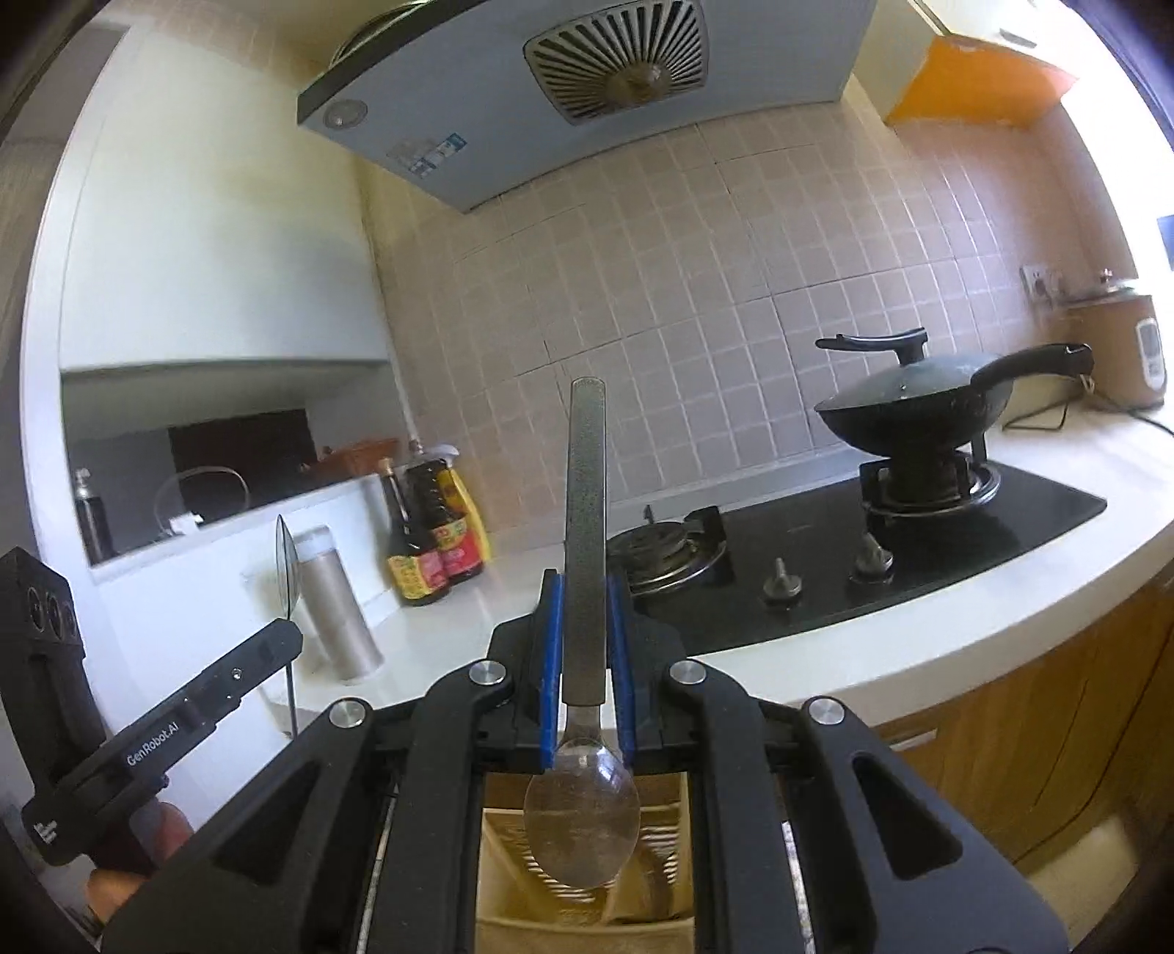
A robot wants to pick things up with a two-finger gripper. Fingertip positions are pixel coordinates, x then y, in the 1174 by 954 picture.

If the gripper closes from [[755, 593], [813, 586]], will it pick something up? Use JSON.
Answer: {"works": true}

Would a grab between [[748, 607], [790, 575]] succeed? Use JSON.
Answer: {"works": true}

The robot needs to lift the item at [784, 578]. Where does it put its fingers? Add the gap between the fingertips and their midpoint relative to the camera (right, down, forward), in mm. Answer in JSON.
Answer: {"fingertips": [[759, 585], [804, 605]], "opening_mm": 74, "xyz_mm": [189, 114, 401]}

